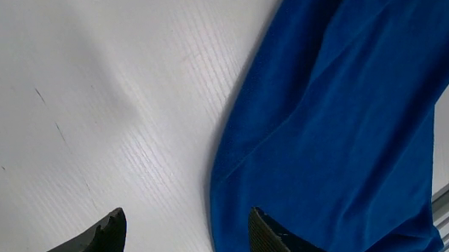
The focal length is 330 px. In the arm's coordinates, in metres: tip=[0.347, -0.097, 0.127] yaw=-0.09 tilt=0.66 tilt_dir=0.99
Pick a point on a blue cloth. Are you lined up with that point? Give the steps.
Blue cloth: at (325, 147)
Spot straight below the gripper: (134, 154)
Gap right in the picture ≈ 0.187 m
Gap up in the picture ≈ -0.011 m (measured parallel to the ground, though from here the point appears above the landing spot)
Picture right, in the arm's axes = (cos(yaw), sin(yaw)) = (cos(-0.09), sin(-0.09)) = (0.996, -0.090)
Picture up, in the arm's axes = (-sin(yaw), cos(yaw)) = (0.090, 0.996)
Move = gap right × picture right + gap up × picture up = 0.187 × (0.996, -0.090) + (-0.011) × (0.090, 0.996) = (0.185, -0.028) m
New position = tip + move = (0.347, -0.097) + (0.185, -0.028) = (0.532, -0.125) m
Distance to move = √(0.185² + (-0.028)²) = 0.187 m
Lined up (within 0.02 m)? 0.187 ≥ 0.02, so no
